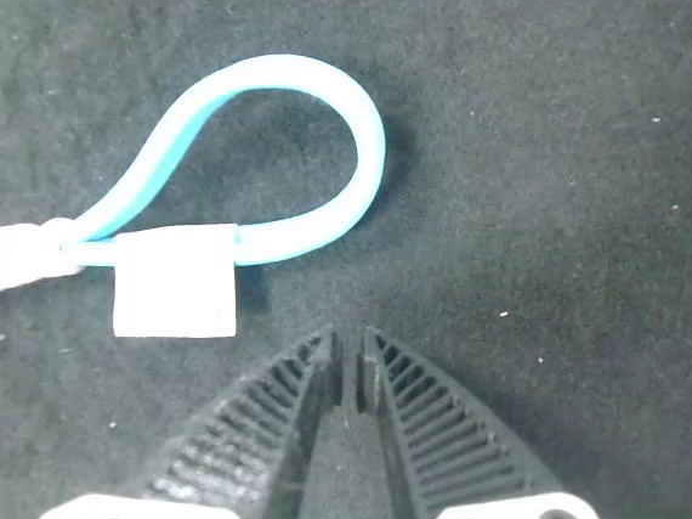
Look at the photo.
### Planning a pinch grasp on the tag: how wide is it, in centimeters? No need to be exact. Number only.
3

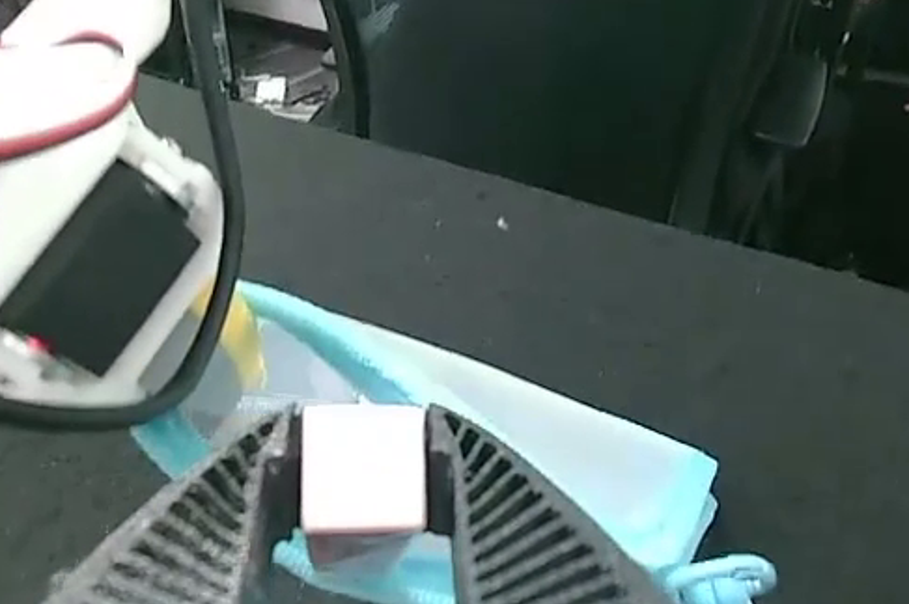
### Planning a pinch grasp on the eraser: how wide is it, in centimeters? No need to be exact. Number only.
2

